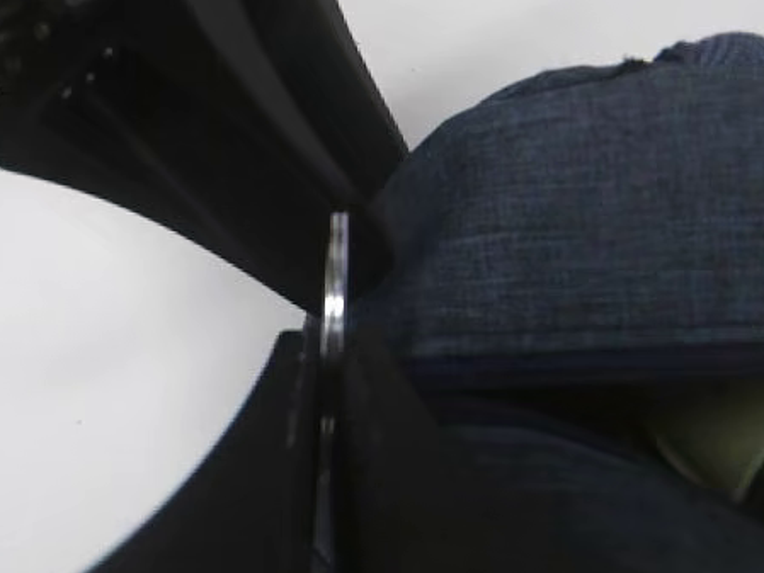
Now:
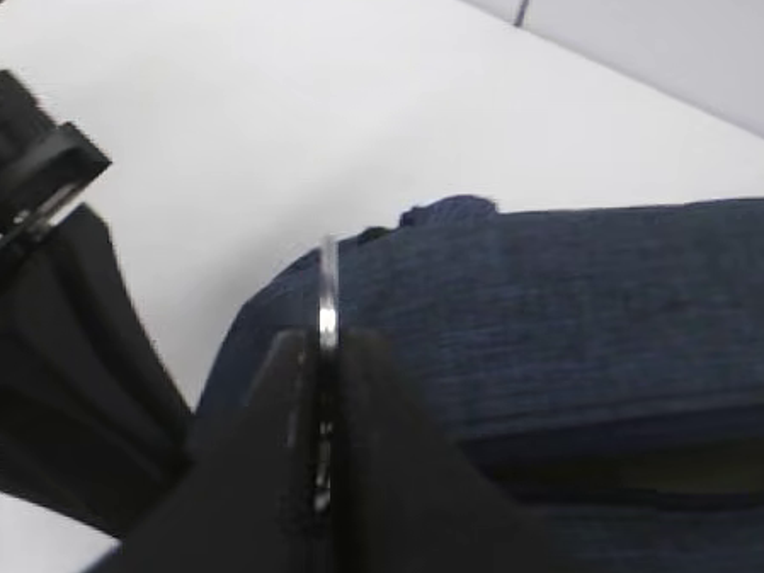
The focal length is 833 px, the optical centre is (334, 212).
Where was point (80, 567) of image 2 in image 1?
[221, 389]
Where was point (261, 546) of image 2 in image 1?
on the gripper
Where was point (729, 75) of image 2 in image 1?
out of view
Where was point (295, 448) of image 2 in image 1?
on the gripper
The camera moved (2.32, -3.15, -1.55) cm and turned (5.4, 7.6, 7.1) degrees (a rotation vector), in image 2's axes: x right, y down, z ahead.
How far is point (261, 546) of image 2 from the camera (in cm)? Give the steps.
Match in image 1: it moves with the camera, so can't triangulate
Depth ≈ 7.0 cm
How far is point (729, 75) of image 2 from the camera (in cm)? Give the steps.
Match in image 1: out of view, so can't triangulate
Depth ≈ 54.4 cm
